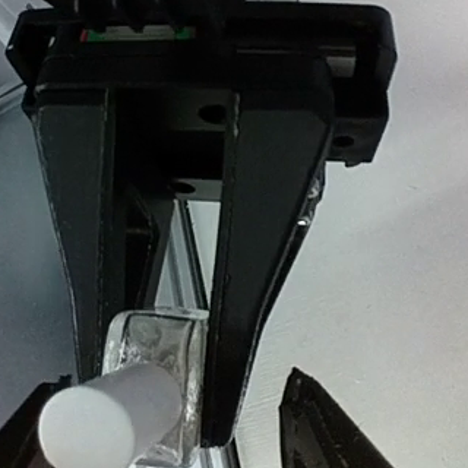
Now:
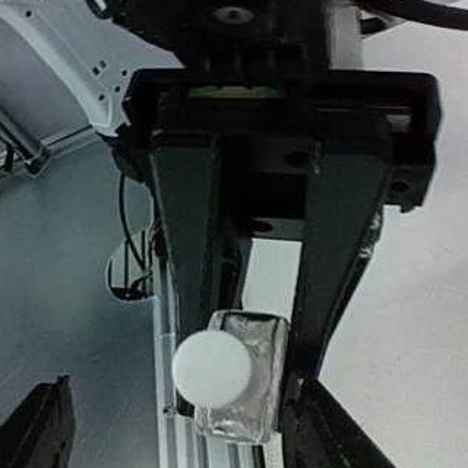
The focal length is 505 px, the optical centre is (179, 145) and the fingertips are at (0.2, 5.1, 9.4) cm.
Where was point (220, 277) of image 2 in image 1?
[124, 261]
